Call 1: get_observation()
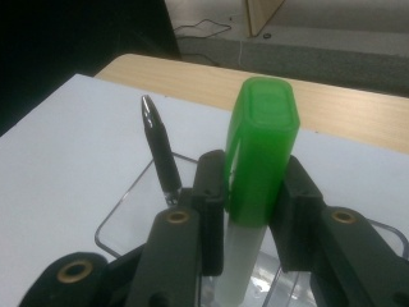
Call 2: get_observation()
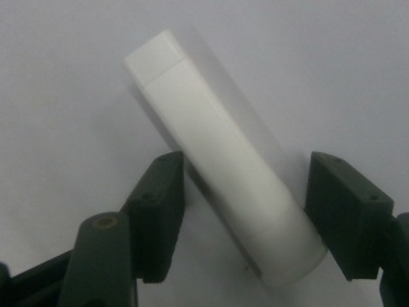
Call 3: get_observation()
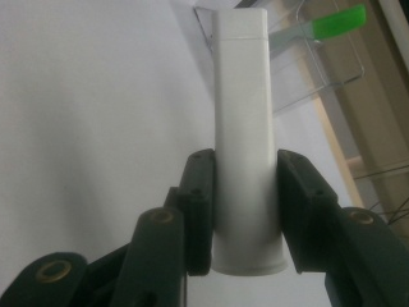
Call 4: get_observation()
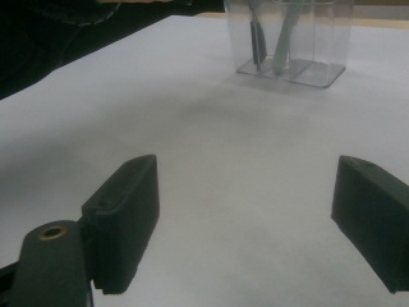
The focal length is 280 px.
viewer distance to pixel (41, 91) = 18.0 in
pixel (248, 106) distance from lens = 11.7 in
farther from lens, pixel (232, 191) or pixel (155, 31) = pixel (155, 31)
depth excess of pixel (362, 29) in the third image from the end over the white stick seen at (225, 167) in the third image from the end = 0.8 in
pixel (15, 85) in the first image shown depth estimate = 40.1 in
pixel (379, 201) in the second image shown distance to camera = 2.4 in
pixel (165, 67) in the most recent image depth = 16.9 in
